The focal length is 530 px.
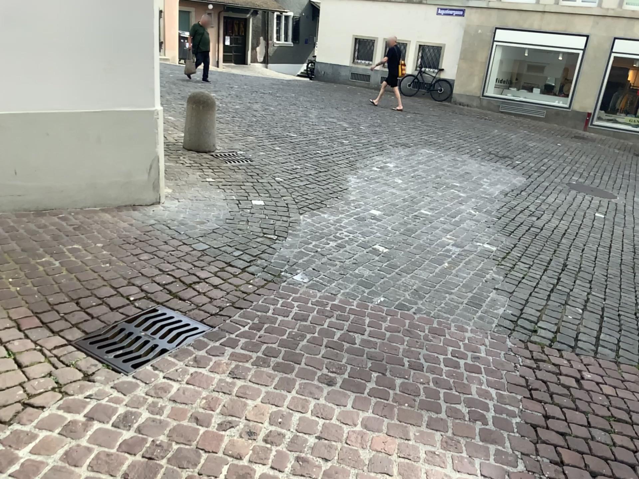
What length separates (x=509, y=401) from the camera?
2.45m

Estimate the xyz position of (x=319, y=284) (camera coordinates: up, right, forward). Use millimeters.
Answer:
(-289, 34, 3422)

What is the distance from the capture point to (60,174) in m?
3.78

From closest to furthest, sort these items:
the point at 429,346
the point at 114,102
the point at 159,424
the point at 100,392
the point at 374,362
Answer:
1. the point at 159,424
2. the point at 100,392
3. the point at 374,362
4. the point at 429,346
5. the point at 114,102

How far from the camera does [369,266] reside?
383 cm

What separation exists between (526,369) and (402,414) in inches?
36.3

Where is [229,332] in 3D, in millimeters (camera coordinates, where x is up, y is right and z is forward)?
(-466, -428, 2678)

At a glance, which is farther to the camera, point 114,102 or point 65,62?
point 114,102

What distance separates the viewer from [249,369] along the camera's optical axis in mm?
2387

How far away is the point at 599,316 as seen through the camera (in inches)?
144

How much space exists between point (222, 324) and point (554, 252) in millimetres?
3499

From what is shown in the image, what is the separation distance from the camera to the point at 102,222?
3.79 m

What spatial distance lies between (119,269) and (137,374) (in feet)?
3.53

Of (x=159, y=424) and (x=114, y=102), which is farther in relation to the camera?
(x=114, y=102)

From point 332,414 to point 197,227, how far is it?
224 centimetres

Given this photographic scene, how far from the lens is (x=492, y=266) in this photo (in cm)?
425

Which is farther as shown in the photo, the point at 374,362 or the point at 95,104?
the point at 95,104

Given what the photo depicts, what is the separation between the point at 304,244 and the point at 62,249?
5.48 feet

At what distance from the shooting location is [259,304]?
3023 millimetres

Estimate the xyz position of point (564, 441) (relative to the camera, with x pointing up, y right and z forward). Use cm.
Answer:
(-86, 106, 224)

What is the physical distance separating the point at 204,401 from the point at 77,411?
1.55 ft

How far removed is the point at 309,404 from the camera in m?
2.20

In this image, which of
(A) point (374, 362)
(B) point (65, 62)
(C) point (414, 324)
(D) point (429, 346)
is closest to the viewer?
(A) point (374, 362)
